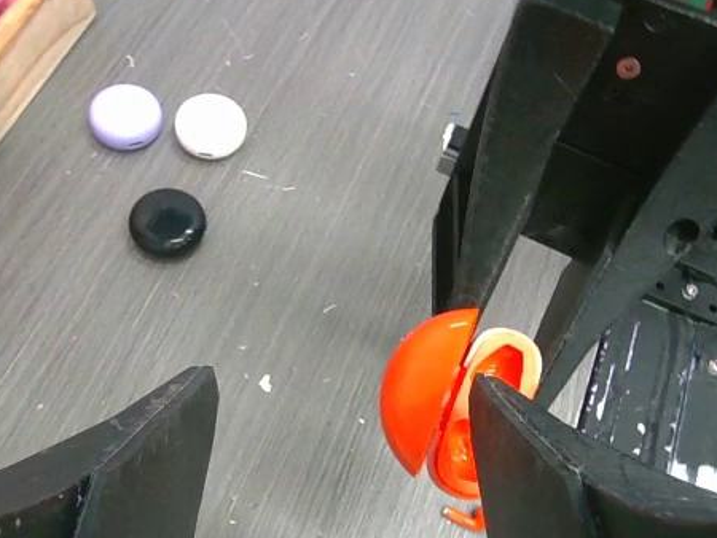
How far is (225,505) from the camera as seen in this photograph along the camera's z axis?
343 millimetres

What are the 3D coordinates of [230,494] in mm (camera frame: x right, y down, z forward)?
(-73, 128, 346)

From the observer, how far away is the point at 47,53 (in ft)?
1.466

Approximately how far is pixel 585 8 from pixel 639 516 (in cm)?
11.8

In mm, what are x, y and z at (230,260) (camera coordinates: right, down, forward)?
(-85, -5, 413)

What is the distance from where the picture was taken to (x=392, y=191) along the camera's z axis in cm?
45.6

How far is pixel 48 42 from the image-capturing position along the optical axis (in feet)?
1.459

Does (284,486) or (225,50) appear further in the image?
(225,50)

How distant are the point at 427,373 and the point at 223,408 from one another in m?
0.240

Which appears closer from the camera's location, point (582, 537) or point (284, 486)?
point (582, 537)

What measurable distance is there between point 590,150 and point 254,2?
412 mm

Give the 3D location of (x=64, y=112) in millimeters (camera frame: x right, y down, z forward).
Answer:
(-209, -111, 448)

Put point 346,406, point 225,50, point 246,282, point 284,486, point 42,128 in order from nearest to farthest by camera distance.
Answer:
point 284,486, point 346,406, point 246,282, point 42,128, point 225,50

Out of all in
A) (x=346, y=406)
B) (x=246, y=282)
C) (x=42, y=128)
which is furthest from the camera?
(x=42, y=128)

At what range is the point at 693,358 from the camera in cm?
42.5

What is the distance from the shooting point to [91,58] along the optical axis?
473mm

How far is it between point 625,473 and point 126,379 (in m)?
0.336

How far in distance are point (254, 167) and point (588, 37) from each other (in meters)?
0.329

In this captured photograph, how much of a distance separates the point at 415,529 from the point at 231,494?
0.107 meters

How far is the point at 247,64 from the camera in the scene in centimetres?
49.1

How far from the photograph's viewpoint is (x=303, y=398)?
37.7 centimetres

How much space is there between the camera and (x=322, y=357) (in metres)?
0.391
